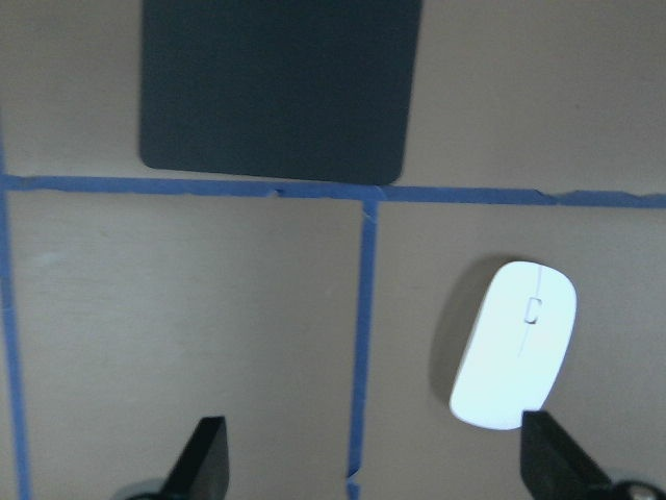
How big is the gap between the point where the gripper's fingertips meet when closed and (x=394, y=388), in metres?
0.175

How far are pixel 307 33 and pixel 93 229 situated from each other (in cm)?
18.3

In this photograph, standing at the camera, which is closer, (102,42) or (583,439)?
(102,42)

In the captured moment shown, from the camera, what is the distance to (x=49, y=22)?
0.288m

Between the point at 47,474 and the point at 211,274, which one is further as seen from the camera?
the point at 47,474

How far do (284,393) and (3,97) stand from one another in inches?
10.22

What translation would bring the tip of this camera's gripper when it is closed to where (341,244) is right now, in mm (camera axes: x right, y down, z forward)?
(-7, -61, 150)

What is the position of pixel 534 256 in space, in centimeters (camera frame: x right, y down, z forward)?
(12.7, 0.4, 30.9)

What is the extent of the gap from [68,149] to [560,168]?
306mm

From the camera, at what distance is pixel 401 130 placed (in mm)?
295

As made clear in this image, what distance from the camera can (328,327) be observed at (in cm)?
32.2

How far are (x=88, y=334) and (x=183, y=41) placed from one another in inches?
7.91

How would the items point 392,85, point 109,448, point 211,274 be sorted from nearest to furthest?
point 392,85 → point 211,274 → point 109,448

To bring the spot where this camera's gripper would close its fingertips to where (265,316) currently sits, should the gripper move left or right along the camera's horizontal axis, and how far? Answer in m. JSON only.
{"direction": "left", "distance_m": 0.058}

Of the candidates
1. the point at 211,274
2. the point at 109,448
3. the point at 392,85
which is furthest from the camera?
the point at 109,448

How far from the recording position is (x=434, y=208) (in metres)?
0.304

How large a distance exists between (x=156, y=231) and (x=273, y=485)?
7.75 inches

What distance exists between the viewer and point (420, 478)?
342mm

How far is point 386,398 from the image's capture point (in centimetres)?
33.1

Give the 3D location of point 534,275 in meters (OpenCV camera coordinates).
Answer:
(0.123, 0.016, 0.298)

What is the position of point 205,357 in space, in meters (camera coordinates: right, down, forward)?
(-0.088, 0.073, 0.328)

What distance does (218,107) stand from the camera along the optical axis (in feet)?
0.966

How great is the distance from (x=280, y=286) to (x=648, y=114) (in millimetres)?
249

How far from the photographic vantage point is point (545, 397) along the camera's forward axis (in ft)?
1.011

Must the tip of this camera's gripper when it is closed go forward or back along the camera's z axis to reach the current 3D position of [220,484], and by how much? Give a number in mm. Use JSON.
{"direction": "back", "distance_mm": 23}

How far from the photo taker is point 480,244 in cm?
30.8

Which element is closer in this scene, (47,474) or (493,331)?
(493,331)
